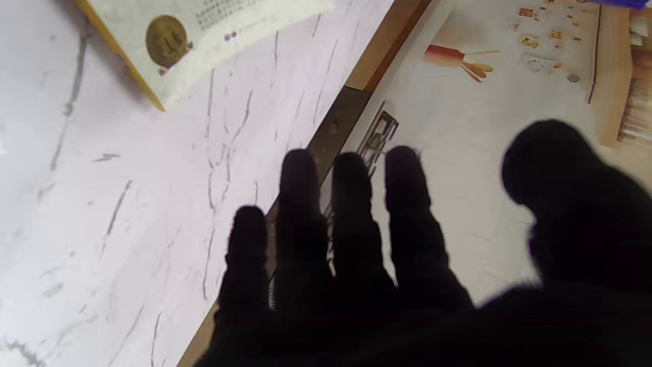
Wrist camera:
measured depth of the spot at pixel 171,143 ... 21.5 centimetres
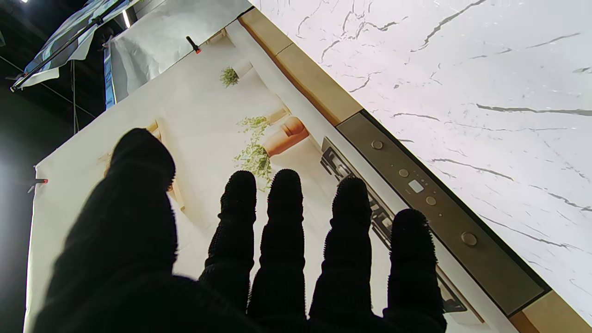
measured depth of the spot at pixel 508,128 ... 21.4 centimetres
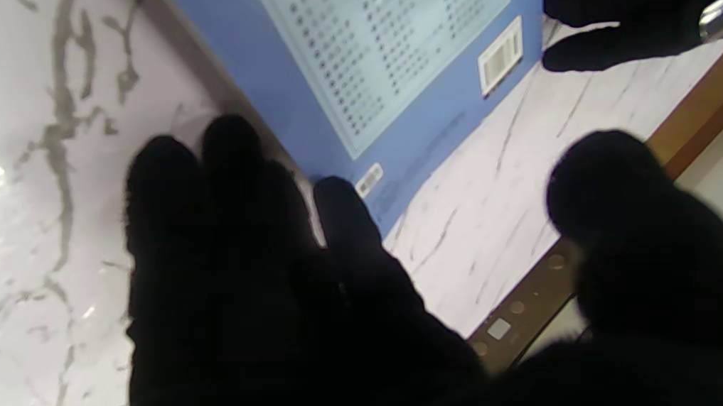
measured depth of the spot at pixel 414,133 ... 18.0 centimetres
